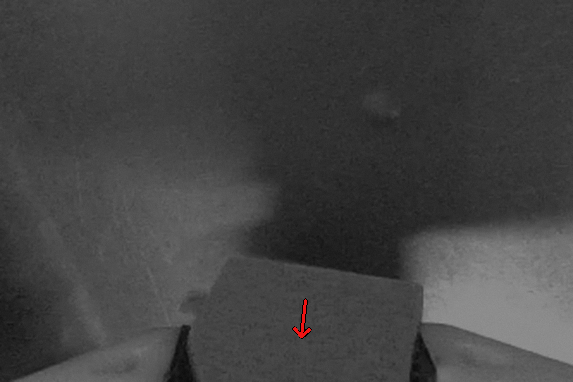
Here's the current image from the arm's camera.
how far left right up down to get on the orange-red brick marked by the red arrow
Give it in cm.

0.0 cm to the right and 0.9 cm up, roughly.

